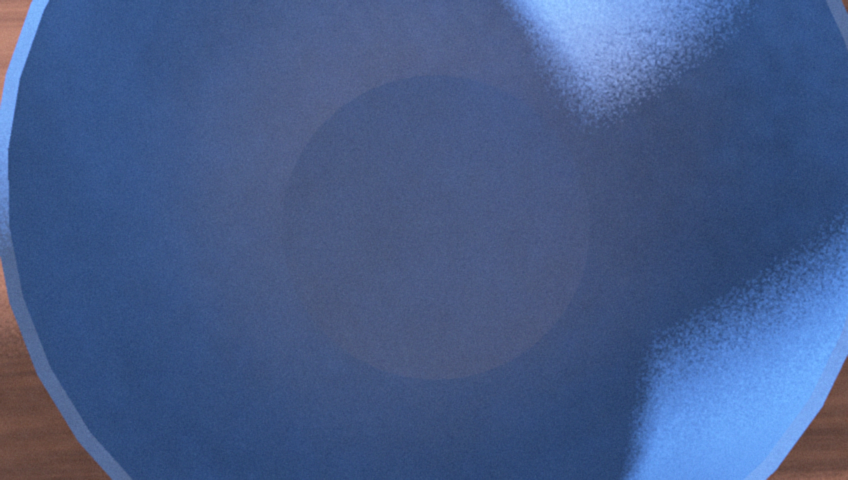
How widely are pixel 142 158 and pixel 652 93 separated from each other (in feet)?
0.399

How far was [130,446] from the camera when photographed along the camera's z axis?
0.437 m

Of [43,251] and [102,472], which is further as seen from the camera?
[102,472]

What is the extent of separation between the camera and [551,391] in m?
0.491

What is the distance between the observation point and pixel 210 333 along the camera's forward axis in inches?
19.09

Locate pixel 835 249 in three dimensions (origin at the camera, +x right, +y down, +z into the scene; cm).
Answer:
(8.8, 0.2, 44.3)

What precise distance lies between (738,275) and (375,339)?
0.088 m

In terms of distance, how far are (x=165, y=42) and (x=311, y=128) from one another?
4.5 cm

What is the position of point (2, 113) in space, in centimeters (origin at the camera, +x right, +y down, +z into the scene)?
(-8.8, -2.6, 43.1)

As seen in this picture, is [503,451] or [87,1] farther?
[503,451]

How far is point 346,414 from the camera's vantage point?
48.9 cm

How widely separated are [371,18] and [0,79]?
0.093 m

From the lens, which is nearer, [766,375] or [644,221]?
[766,375]

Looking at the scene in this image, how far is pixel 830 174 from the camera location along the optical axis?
17.68 inches

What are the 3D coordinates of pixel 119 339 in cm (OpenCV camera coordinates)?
(-6.8, 2.2, 46.1)

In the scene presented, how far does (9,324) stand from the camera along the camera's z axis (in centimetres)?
50.1

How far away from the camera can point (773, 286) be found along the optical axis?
0.463 metres

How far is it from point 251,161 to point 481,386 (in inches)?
3.05

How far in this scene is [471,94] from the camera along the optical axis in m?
0.506

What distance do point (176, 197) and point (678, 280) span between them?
12.0cm

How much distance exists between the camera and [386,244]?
0.500 meters
